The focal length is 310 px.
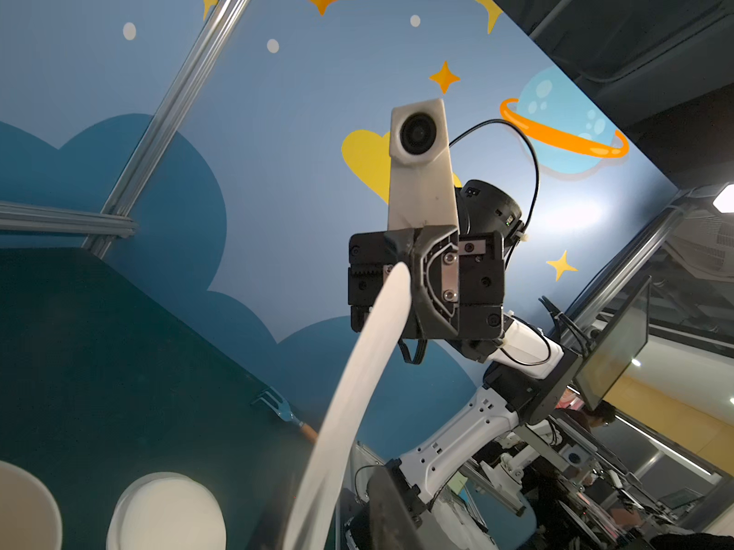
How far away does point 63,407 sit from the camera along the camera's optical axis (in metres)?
0.317

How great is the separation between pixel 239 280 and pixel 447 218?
1.826 ft

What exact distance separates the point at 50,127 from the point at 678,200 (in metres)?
1.189

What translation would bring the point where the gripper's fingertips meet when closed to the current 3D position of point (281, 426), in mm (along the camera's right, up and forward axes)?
(-160, -225, 485)

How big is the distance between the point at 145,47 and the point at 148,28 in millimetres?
27

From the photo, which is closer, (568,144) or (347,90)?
(347,90)

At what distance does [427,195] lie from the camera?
0.205m

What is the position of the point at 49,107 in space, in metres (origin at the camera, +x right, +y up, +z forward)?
(-0.454, 0.224, 0.404)

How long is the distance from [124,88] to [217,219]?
0.247 metres

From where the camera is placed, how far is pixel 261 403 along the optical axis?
59.1 centimetres

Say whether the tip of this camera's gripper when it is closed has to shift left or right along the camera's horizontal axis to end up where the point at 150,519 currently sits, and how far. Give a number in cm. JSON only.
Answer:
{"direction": "left", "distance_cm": 22.0}

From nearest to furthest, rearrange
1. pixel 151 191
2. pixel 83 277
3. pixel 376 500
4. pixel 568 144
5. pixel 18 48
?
pixel 376 500, pixel 18 48, pixel 83 277, pixel 151 191, pixel 568 144

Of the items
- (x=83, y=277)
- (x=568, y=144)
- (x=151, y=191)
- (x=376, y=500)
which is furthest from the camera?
(x=568, y=144)

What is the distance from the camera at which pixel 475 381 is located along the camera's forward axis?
735 millimetres

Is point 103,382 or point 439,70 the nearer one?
point 103,382

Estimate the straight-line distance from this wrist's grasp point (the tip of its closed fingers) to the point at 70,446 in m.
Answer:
0.389

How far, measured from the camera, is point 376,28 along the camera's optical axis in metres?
0.632

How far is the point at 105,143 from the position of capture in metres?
0.512

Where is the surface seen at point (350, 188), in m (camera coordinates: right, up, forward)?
(-0.040, 0.168, 0.658)

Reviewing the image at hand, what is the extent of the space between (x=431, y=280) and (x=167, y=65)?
2.141 ft

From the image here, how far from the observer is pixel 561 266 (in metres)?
0.747

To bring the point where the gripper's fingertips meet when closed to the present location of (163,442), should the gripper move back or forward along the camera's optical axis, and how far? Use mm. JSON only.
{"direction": "forward", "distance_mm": 281}

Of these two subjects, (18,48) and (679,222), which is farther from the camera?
(679,222)

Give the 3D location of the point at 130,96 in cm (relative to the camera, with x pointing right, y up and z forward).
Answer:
(-41.1, 29.0, 50.7)

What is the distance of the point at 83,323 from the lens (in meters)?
0.430

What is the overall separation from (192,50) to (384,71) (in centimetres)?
36.8

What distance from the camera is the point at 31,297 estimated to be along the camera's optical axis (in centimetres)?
39.9
